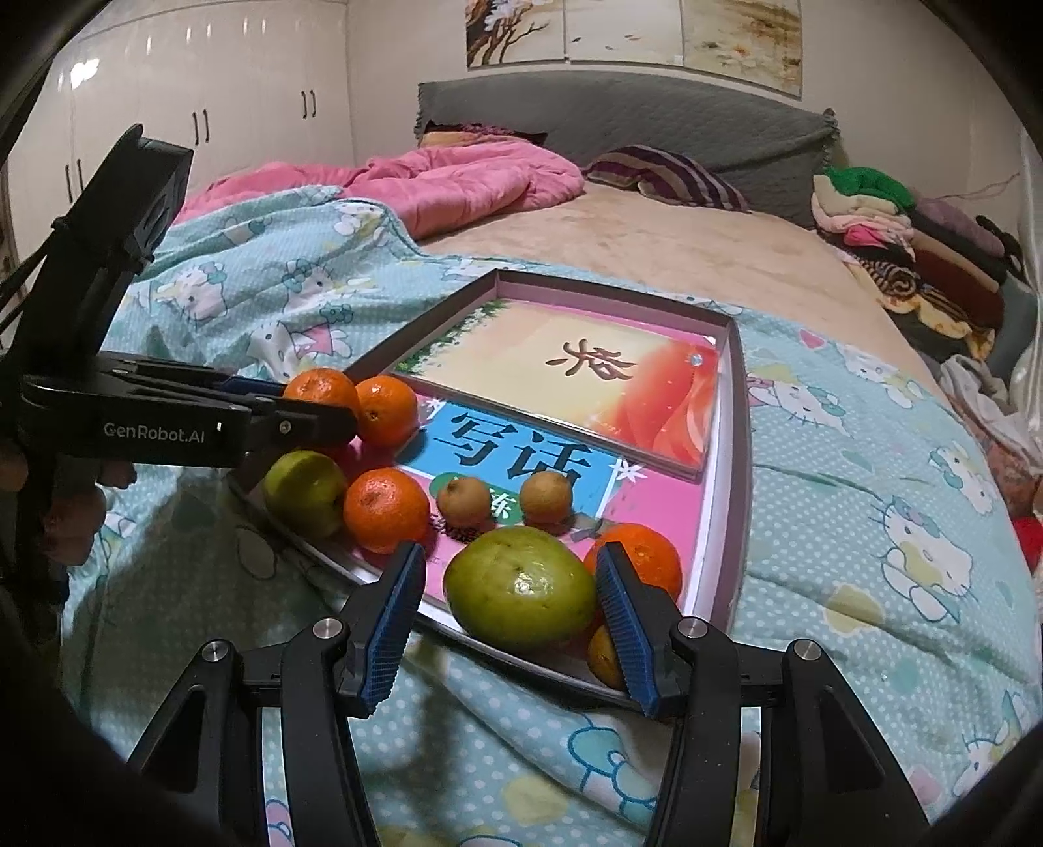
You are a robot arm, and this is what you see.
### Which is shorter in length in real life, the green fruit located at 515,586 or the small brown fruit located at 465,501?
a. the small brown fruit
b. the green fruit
a

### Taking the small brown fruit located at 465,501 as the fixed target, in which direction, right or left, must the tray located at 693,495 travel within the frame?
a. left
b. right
a

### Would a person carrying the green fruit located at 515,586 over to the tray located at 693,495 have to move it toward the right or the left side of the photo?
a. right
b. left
a

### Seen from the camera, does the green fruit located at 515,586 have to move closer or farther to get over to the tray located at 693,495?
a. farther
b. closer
a

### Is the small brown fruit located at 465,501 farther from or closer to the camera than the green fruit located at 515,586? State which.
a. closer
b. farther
b

